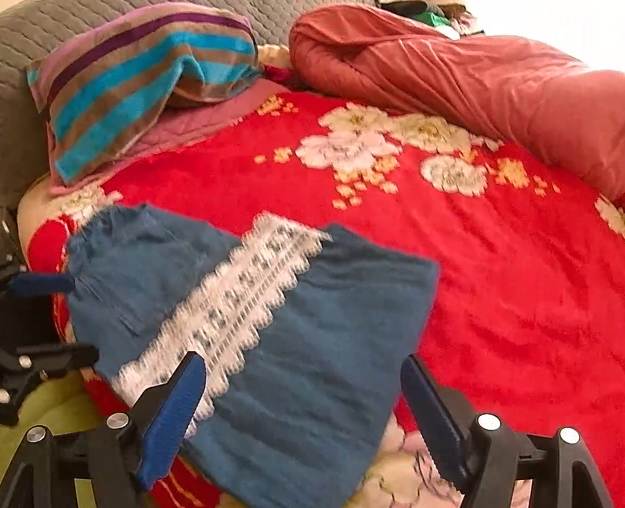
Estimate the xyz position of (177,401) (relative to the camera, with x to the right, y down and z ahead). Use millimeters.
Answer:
(-39, 42, 76)

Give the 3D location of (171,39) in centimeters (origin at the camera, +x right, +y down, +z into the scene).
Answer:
(-29.8, -47.5, 50.9)

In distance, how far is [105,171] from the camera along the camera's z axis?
1.705ft

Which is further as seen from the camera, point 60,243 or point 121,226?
point 60,243

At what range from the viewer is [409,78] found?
58.8 cm

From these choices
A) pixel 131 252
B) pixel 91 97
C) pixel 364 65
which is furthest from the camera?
pixel 364 65

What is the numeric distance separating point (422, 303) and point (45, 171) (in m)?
0.91

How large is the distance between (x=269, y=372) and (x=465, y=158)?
453mm

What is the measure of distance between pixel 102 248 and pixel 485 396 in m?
0.36

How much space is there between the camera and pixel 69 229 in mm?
361

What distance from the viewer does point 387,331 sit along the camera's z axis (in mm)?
209

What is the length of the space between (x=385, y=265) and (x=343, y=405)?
0.412 feet

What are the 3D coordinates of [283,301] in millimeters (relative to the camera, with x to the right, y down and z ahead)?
(-22, 35, 229)

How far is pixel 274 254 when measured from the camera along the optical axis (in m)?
0.26

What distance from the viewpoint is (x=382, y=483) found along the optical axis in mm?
138

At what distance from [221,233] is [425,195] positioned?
0.25 metres

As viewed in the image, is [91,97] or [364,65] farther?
[364,65]

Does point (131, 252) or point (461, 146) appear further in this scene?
point (461, 146)

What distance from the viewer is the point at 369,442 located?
0.15 meters

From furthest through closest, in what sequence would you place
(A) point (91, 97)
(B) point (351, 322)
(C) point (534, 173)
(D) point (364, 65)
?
(D) point (364, 65)
(A) point (91, 97)
(C) point (534, 173)
(B) point (351, 322)

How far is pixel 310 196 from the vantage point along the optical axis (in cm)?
37.9

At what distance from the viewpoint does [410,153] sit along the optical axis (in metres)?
0.46

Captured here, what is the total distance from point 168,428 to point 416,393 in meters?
0.07
